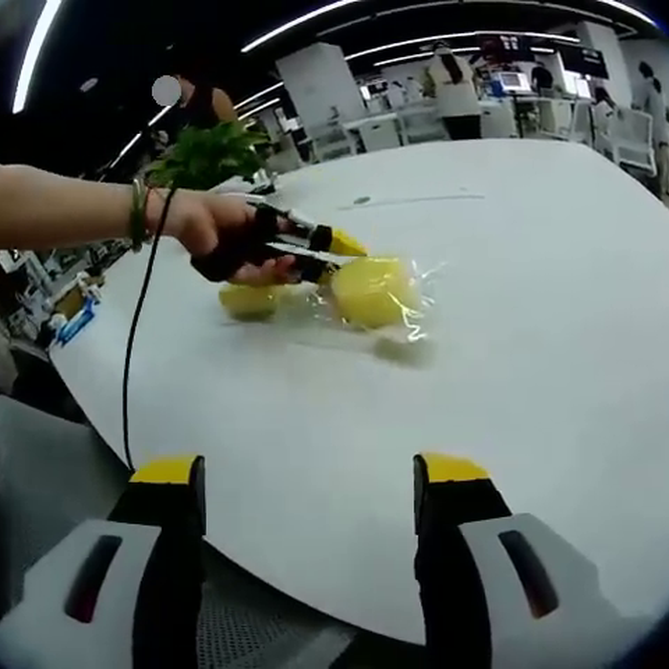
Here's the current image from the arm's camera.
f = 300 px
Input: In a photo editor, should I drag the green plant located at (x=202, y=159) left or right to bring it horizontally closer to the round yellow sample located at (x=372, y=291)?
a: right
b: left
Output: a: right
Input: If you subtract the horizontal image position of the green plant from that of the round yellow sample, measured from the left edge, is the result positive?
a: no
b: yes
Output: b: yes
